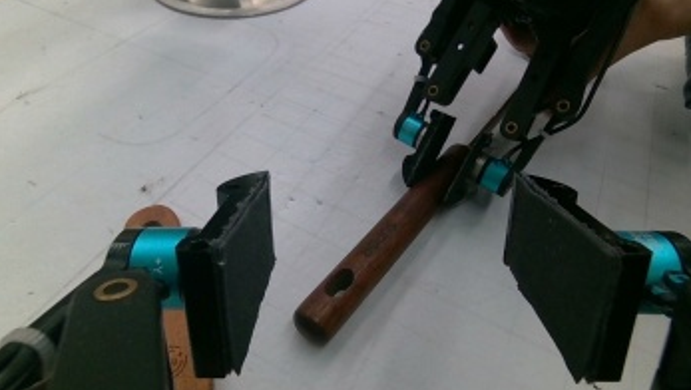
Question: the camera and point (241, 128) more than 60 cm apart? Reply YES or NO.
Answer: NO

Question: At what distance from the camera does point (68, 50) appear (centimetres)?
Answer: 29.2

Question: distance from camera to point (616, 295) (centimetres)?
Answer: 6.9

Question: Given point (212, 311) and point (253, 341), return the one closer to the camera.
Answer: point (212, 311)

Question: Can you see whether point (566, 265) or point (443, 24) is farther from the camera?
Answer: point (443, 24)

